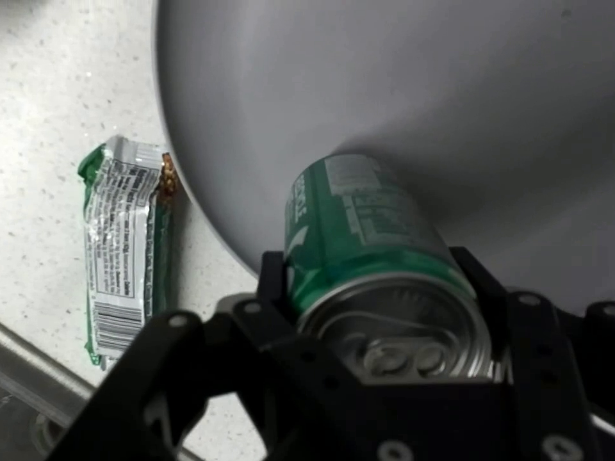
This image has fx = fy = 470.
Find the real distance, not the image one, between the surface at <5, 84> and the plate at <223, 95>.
10.4 centimetres
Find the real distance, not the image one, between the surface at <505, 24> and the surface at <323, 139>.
8.8 centimetres
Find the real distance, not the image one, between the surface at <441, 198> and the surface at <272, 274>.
11.7 centimetres
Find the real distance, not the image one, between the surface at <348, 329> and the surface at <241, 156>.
11.7 centimetres
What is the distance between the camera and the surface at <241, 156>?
22.0 centimetres
